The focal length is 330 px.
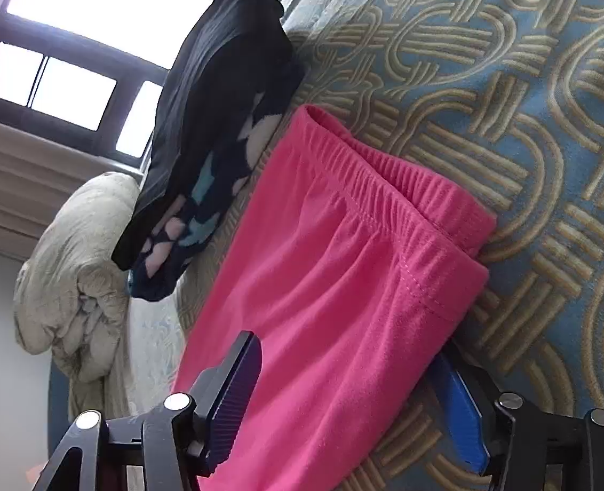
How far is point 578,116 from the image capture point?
0.08 m

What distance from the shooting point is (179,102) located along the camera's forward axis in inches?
10.61

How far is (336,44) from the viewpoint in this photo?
0.23 m

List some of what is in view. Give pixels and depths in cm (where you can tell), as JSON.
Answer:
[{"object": "beige crumpled blanket", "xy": [69, 276], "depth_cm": 72.3}, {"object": "elastic waistband", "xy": [384, 185], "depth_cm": 12.0}, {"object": "bright window", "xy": [76, 37]}]

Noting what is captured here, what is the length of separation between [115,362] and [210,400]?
1013mm

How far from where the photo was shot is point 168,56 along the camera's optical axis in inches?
72.11

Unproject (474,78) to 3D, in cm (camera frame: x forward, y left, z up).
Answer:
(12.0, -7.4, 7.6)

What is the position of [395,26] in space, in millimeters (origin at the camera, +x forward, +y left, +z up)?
(177, -56, 145)

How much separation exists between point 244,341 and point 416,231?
6.7 cm

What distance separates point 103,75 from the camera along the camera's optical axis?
5.634 feet

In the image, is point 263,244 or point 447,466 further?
point 263,244

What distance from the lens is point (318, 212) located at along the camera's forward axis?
157 mm

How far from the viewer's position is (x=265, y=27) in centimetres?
19.3

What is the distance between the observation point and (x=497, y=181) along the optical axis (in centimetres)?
10.2

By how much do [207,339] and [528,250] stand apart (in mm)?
231

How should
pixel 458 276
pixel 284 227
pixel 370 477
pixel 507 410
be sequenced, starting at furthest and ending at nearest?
pixel 284 227 → pixel 370 477 → pixel 458 276 → pixel 507 410

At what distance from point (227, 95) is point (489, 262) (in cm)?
21.2

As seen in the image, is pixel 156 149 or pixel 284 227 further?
pixel 156 149
